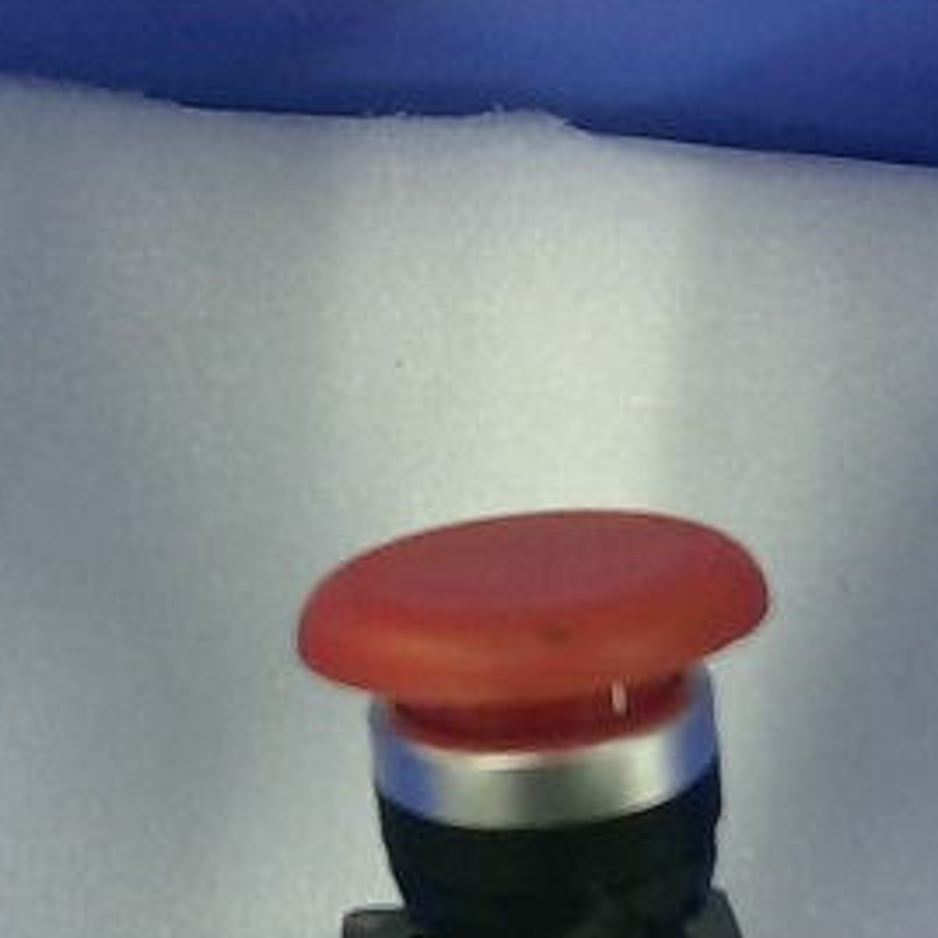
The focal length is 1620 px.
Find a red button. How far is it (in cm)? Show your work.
Position in the image: (547, 624)
Edges: (299, 628), (750, 628)
Span in pixels = 750 - 299 = 451 px
Real span: about 3.9 cm
Distance = focal length * real span / span in pixels = 1620 * 3.9 / 451 = 14.0 cm
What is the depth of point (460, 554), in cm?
14.8
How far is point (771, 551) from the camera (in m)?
0.221
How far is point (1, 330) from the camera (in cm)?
21.0
